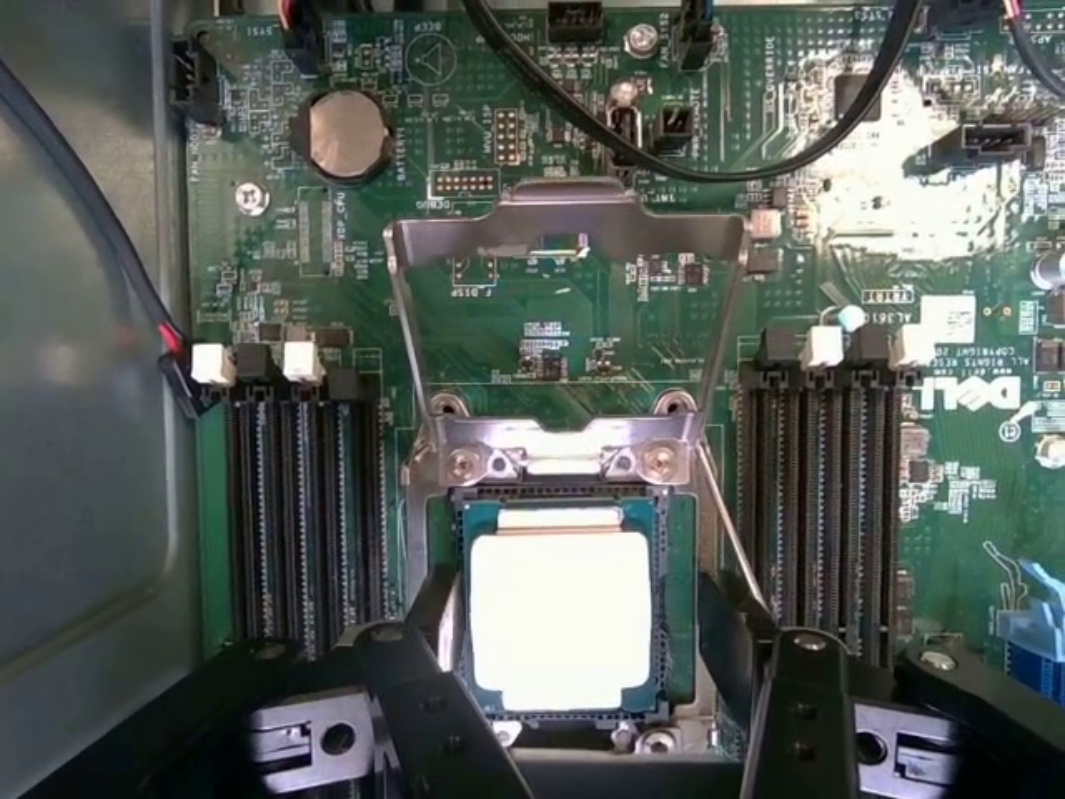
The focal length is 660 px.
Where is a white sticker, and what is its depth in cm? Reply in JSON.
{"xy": [949, 315], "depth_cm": 16.0}
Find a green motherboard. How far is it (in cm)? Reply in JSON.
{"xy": [901, 232], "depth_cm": 15.9}
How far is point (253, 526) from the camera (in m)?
0.161
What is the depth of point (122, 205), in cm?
14.2
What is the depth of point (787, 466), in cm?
15.9
